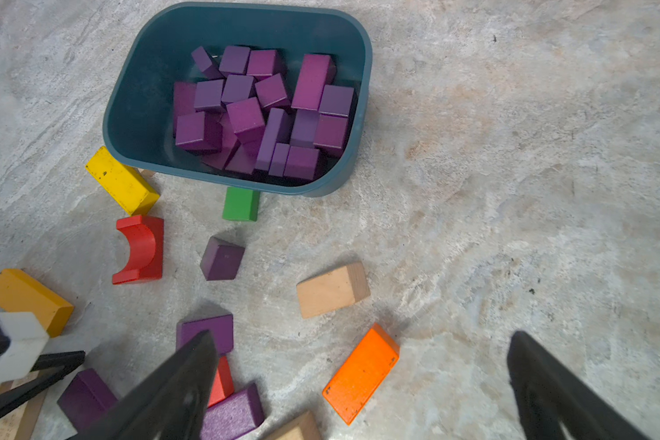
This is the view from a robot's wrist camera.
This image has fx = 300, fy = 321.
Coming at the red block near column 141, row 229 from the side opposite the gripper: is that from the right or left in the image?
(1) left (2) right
(1)
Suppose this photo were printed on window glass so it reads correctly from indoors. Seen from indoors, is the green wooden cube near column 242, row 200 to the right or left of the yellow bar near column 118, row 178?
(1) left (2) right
(2)
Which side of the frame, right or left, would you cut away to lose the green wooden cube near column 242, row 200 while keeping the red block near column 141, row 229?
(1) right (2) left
(1)
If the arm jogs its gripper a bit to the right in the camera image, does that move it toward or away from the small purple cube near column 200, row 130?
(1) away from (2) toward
(1)
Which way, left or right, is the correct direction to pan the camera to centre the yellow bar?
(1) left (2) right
(1)
